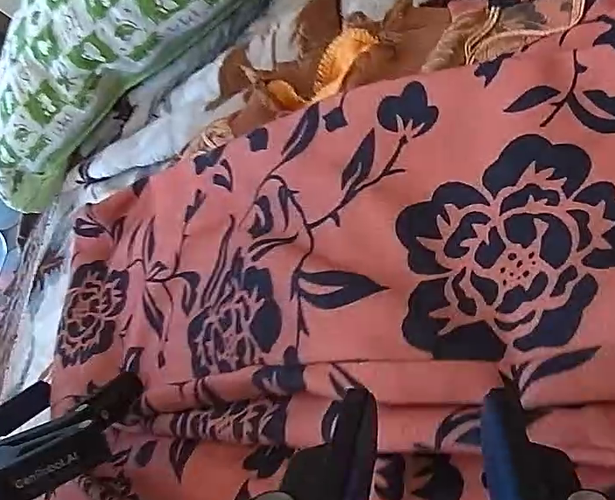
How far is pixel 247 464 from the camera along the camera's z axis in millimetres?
208

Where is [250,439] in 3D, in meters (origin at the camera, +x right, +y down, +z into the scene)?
(-0.025, 0.075, 0.205)

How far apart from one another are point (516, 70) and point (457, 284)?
0.084 m

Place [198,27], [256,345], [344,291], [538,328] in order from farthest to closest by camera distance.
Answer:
[198,27] > [256,345] > [344,291] > [538,328]

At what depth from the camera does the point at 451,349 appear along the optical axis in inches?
5.83

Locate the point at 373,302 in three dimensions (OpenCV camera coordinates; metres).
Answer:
(0.021, 0.017, 0.168)

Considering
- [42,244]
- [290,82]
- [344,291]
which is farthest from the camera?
[42,244]

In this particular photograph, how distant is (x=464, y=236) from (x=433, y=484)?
0.076 metres

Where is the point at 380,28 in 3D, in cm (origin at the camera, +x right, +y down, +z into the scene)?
(3.3, -11.3, 25.4)

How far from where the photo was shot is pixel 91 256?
14.07 inches

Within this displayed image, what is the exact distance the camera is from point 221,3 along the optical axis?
0.407 meters

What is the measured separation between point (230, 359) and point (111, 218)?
18.6 centimetres

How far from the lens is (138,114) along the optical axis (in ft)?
1.698

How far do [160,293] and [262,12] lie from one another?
26.7 cm

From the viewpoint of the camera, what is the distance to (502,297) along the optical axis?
0.144m

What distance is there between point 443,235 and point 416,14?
0.466ft

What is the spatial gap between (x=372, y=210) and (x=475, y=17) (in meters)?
0.112

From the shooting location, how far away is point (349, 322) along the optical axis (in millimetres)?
171

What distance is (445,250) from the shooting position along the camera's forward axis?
16.2 centimetres

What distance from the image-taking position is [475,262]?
0.505 feet

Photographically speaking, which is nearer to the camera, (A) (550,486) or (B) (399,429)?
(A) (550,486)

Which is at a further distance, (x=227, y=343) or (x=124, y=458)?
(x=124, y=458)

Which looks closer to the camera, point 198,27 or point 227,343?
point 227,343
